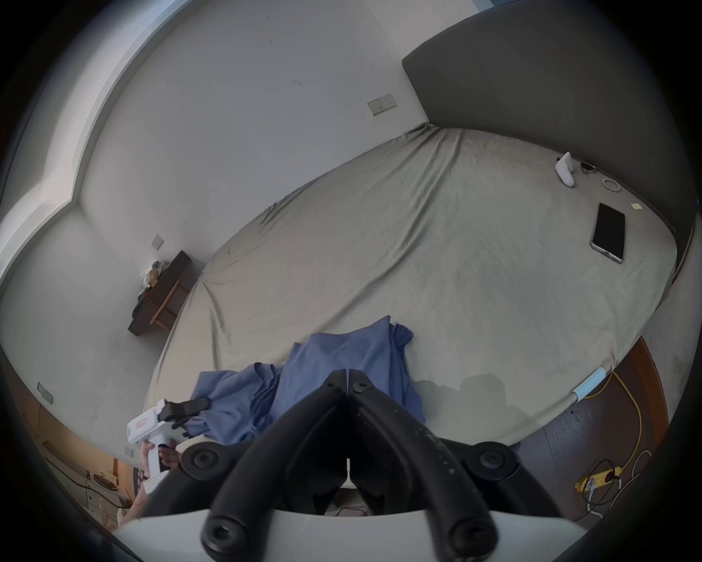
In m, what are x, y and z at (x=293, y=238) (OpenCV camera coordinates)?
(-0.218, -0.163, 0.748)

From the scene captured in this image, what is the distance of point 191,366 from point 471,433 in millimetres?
779

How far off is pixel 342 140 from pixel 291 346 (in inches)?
51.64

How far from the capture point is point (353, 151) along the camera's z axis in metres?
1.22

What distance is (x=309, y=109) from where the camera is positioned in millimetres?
998

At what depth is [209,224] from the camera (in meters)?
1.41

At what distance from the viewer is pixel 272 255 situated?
0.73 m

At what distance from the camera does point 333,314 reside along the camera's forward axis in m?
0.38

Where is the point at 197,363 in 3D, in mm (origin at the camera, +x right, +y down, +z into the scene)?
(-500, 266, 523)

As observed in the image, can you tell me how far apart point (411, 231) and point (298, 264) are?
1.064 feet

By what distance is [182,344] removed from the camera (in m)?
0.70

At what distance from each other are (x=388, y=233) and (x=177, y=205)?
1782mm

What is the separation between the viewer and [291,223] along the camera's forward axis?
88.2 cm

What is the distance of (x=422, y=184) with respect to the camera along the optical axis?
550 millimetres

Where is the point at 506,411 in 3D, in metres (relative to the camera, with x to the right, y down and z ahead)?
(0.169, 0.142, 0.154)

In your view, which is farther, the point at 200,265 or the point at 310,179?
the point at 200,265

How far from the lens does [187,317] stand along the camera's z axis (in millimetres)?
886

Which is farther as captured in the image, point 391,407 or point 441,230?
point 441,230

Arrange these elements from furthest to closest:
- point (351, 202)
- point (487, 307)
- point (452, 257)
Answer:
point (351, 202) > point (452, 257) > point (487, 307)

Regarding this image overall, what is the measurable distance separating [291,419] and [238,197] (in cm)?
164.2

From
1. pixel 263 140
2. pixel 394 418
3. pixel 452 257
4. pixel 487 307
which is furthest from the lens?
pixel 263 140

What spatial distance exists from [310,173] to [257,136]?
460 millimetres

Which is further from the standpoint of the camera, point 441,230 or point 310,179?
point 310,179
